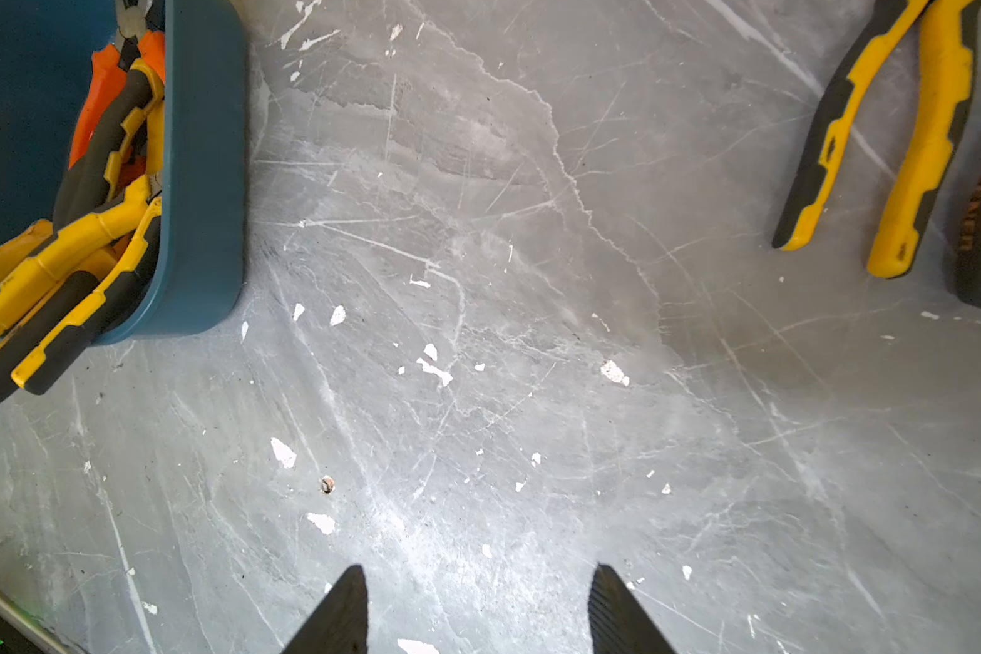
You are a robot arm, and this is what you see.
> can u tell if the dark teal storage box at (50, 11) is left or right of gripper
Left.
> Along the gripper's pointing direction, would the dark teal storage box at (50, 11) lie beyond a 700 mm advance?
No.
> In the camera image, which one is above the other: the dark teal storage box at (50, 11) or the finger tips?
The dark teal storage box at (50, 11).
